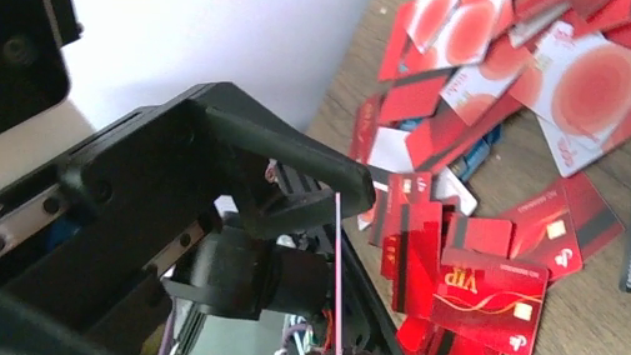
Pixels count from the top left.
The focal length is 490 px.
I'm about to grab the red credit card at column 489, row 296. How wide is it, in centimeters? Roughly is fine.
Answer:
5
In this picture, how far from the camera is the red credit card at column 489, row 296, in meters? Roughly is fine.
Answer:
0.30
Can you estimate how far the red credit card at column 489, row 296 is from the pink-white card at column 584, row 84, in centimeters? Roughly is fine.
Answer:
14
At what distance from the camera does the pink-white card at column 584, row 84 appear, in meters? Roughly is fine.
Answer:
0.28
